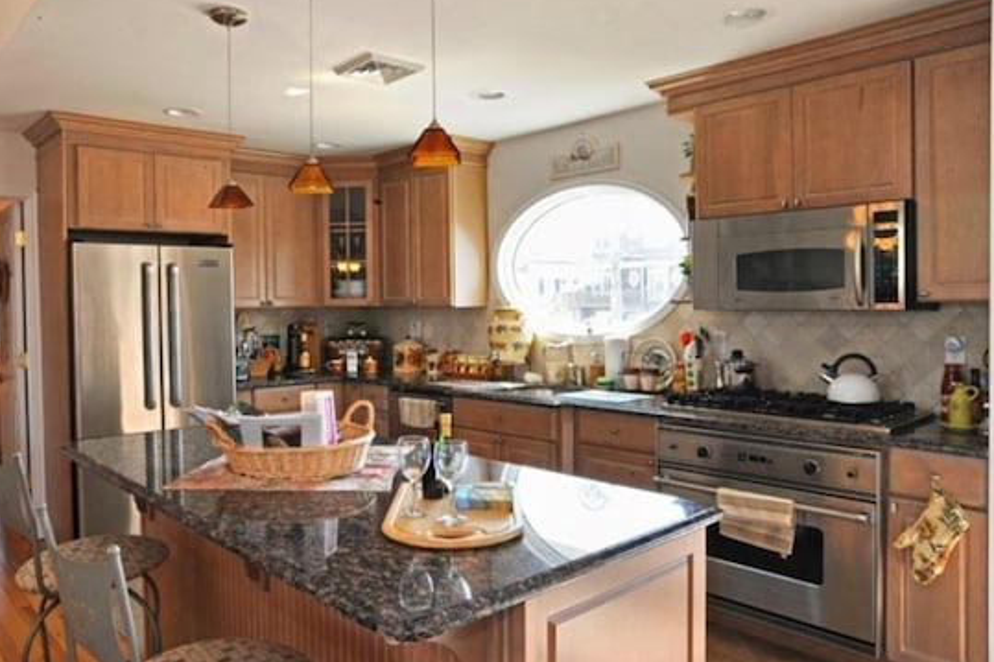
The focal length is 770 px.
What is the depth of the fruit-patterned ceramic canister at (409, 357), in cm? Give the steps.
Edges: (408, 337), (408, 382)
Physical span: about 32.0 cm
Apparent span = 382 - 337 = 45 px
Depth = focal length * physical span / apparent span = 770 * 32.0 / 45 = 547.6 cm
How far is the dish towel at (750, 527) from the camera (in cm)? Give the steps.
Edges: (720, 516), (795, 529)
Physical span: about 29.9 cm
Apparent span = sqrt((795 - 720)^2 + (529 - 516)^2) = 76 px
Depth = focal length * physical span / apparent span = 770 * 29.9 / 76 = 302.9 cm
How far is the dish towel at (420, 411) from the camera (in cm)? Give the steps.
Edges: (397, 413), (438, 413)
Physical span: about 24.6 cm
Apparent span = 438 - 397 = 41 px
Depth = focal length * physical span / apparent span = 770 * 24.6 / 41 = 462.0 cm
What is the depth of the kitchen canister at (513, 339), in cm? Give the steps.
Edges: (509, 306), (509, 364)
Physical span: about 36.9 cm
Apparent span = 364 - 306 = 58 px
Depth = focal length * physical span / apparent span = 770 * 36.9 / 58 = 489.9 cm
